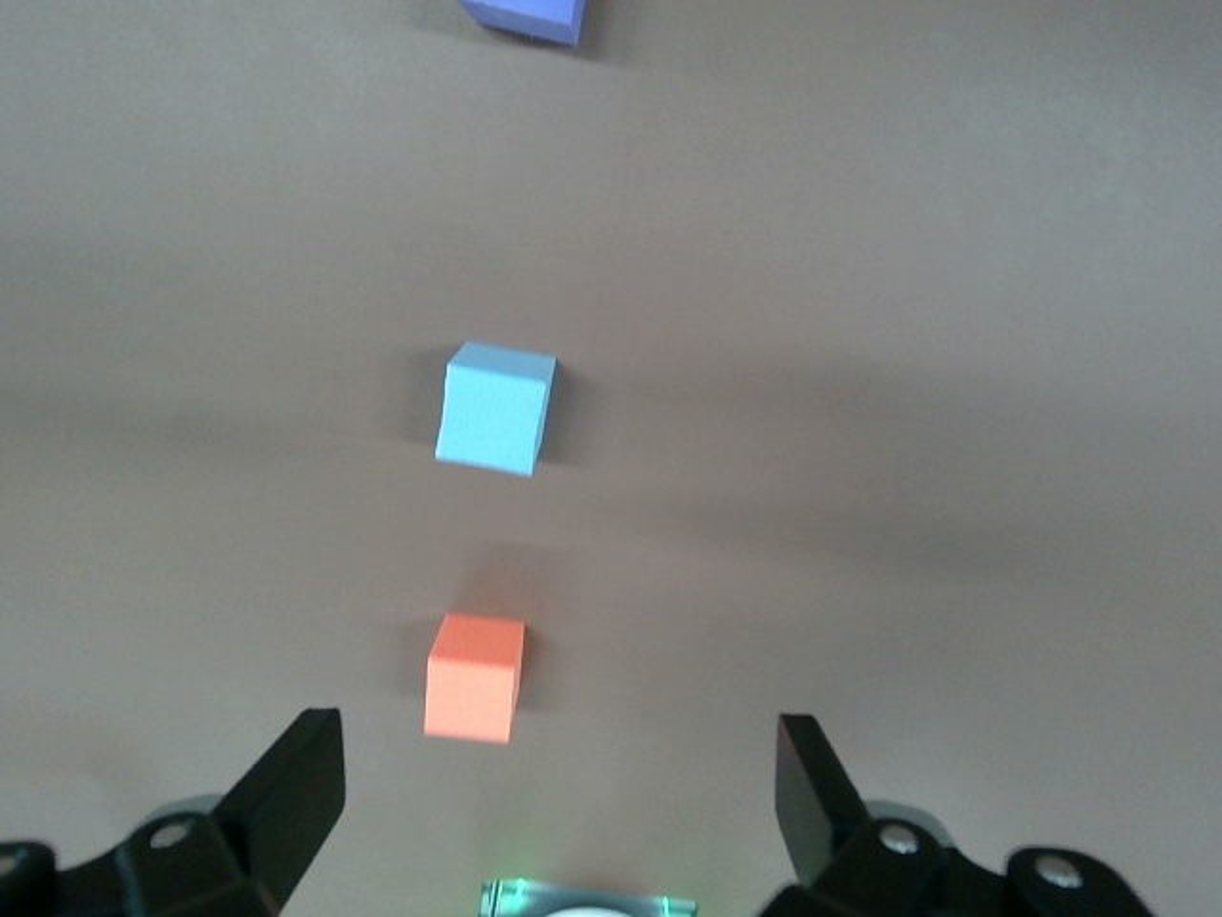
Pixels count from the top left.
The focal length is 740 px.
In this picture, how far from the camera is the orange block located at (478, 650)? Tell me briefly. Roughly 52.2 centimetres from the viewpoint.
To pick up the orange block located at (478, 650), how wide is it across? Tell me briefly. Close to 6.1 centimetres.
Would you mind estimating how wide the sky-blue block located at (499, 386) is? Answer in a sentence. My estimate is 6.0 centimetres.
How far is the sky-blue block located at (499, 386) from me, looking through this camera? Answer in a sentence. I'd estimate 43.1 centimetres.
